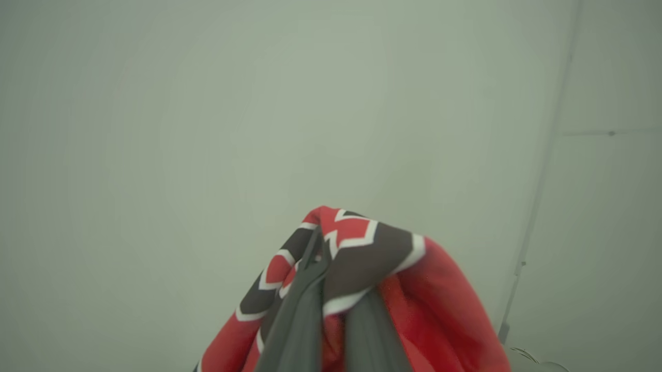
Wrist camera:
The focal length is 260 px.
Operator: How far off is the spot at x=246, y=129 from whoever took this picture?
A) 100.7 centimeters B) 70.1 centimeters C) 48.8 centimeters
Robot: C) 48.8 centimeters
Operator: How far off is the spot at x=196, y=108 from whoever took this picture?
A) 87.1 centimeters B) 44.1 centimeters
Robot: B) 44.1 centimeters
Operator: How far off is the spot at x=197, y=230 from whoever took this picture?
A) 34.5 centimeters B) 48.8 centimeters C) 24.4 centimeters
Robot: B) 48.8 centimeters
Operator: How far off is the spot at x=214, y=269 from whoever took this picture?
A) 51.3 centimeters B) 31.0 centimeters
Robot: A) 51.3 centimeters
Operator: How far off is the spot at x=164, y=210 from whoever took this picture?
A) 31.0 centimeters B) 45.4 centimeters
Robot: B) 45.4 centimeters
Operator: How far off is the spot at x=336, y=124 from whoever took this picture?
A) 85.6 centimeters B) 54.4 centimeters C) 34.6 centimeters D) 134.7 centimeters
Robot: B) 54.4 centimeters
